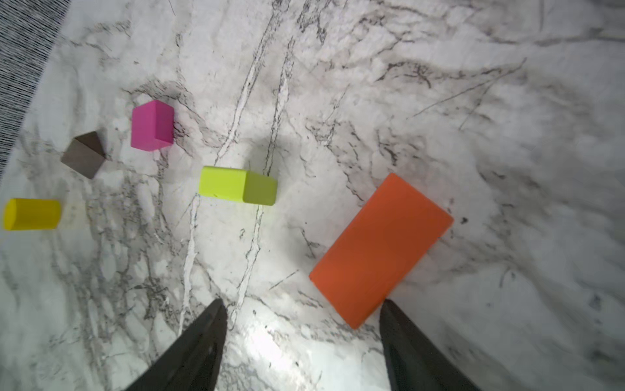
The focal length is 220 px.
Prompt: Which vertical direction in the frame gets the orange block @ (400, 223) over to the magenta block @ (153, 116)?
A) up
B) down
Response: A

Prompt: To end up at the magenta block @ (153, 116), should the orange block @ (400, 223) be nudged left or right?
A) right
B) left
Response: B

Prompt: Would a 6 centimeters forward shift leave the gripper's fingertips short of the magenta block @ (153, 116)?
A) No
B) Yes
Response: B

Prompt: If the robot picked up the magenta block @ (153, 116) and set it down at the orange block @ (400, 223), would the object move farther from the camera or closer to the camera?
A) closer
B) farther
Response: A

